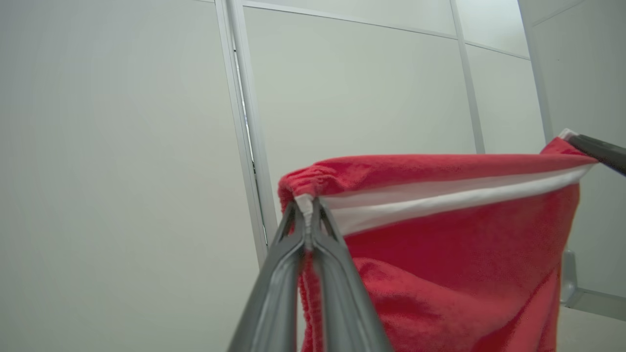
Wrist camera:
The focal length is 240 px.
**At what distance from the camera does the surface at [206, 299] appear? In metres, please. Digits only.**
0.598

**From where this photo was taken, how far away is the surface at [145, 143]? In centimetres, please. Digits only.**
56.3

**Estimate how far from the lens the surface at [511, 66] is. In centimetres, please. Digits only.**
114.3

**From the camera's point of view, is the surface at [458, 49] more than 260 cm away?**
nope

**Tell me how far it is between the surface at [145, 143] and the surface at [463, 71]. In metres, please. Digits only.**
1.298

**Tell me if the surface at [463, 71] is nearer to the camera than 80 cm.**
nope

